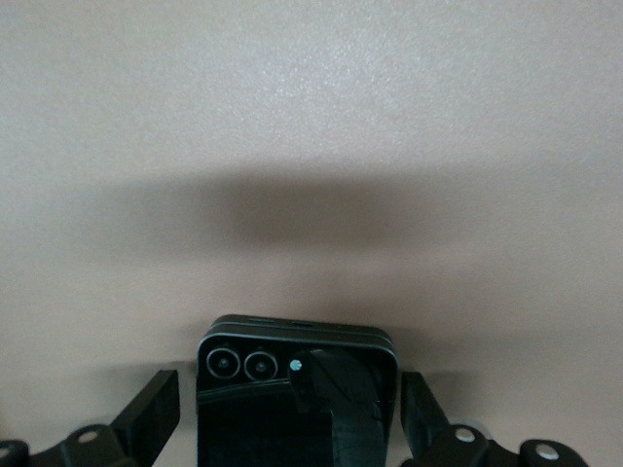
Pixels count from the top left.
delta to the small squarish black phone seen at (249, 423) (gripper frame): Left: 1.3 centimeters, down: 0.2 centimeters, back: 2.9 centimeters
